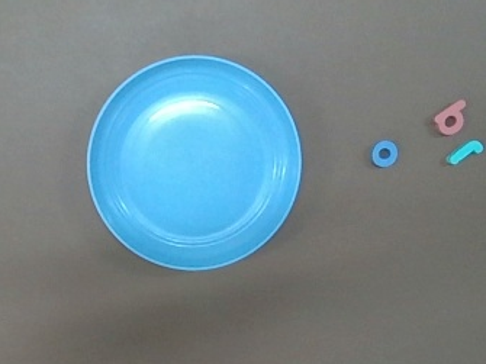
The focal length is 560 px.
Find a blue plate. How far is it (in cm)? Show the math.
Pixel: (195, 158)
Edges: (195, 55), (195, 269)
Size in pixels = 269 - 55 = 214 px
Physical size ≈ 19.6 cm
Depth = focal length × physical size / size in pixels = 560 × 19.6 / 214 = 51.3 cm
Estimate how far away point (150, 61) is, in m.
0.522
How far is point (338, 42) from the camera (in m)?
0.520
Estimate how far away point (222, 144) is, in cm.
53.3
